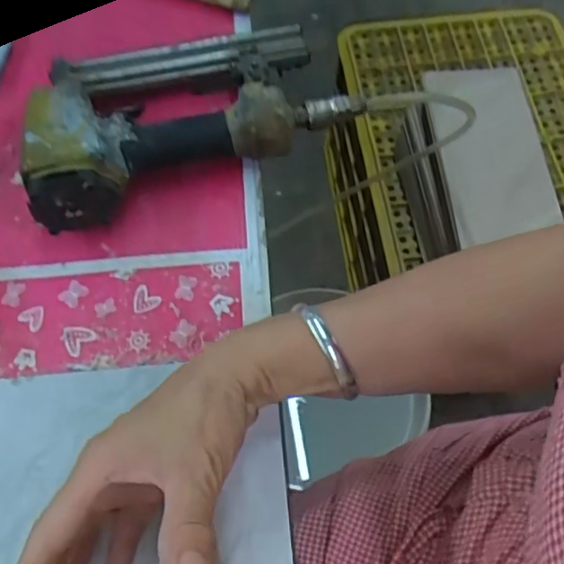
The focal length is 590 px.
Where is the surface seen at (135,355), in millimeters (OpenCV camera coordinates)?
(-101, 50, 403)

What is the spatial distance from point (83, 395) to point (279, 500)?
0.140 m

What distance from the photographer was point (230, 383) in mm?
302

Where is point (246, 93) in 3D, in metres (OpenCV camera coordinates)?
(-0.027, -0.143, 0.446)

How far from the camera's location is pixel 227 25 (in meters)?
0.543

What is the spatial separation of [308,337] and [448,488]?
0.176 meters

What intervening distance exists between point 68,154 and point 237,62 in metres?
0.167

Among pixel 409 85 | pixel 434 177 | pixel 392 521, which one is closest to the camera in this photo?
pixel 392 521

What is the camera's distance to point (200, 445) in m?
0.276

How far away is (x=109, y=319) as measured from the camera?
41.3 centimetres

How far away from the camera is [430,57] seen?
108.2cm

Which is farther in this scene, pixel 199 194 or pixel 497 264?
pixel 199 194

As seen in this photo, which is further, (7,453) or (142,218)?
(142,218)

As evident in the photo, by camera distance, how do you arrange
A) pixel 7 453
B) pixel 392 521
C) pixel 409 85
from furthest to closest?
pixel 409 85 → pixel 392 521 → pixel 7 453

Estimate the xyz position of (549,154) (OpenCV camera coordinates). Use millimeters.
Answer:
(430, -205, 945)

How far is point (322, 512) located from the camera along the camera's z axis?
0.430 metres

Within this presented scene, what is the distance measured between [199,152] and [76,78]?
12.7 centimetres

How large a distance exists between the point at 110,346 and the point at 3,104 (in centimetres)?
26.3

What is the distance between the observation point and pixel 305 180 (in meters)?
1.255

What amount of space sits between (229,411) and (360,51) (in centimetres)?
99.6

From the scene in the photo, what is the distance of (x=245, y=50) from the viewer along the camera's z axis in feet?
1.597

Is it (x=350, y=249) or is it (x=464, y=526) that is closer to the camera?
(x=464, y=526)

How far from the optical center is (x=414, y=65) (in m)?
1.050
